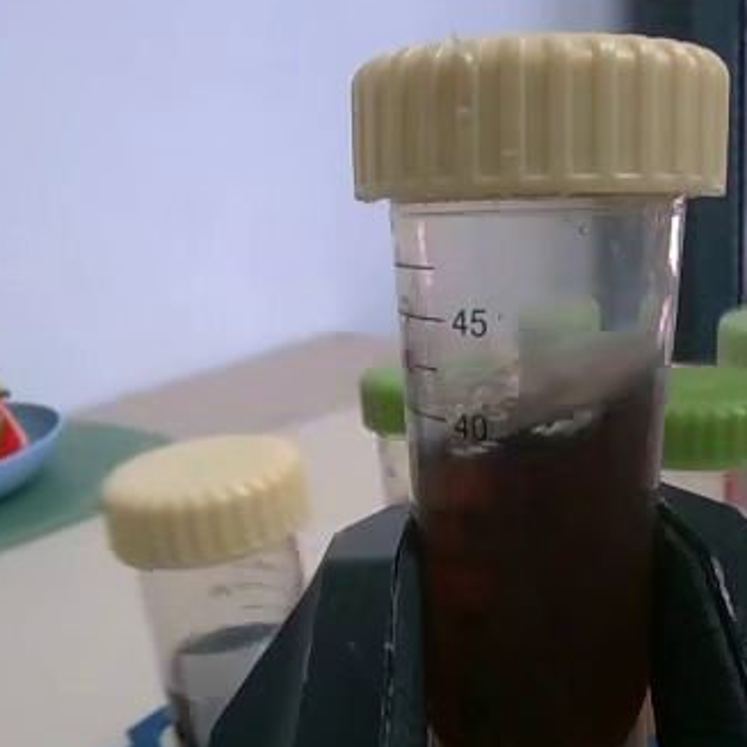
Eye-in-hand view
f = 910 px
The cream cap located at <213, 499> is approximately 1.4 in in width.
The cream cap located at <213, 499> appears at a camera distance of 5.9 in.
